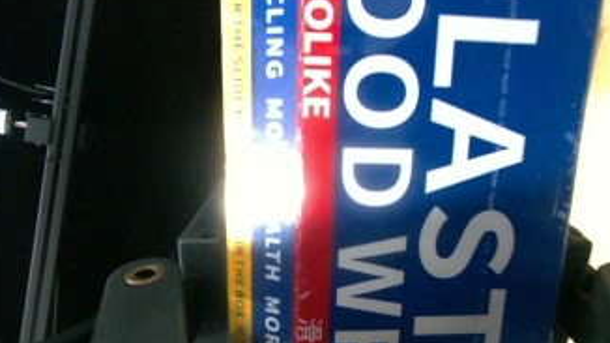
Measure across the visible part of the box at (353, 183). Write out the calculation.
Actual size ≈ 5.5 cm
Opposite edges: (227, 183), (571, 183)
Apparent size = 571 - 227 = 344 px
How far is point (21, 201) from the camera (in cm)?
73.5
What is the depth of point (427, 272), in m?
0.068
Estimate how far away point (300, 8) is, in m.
0.058
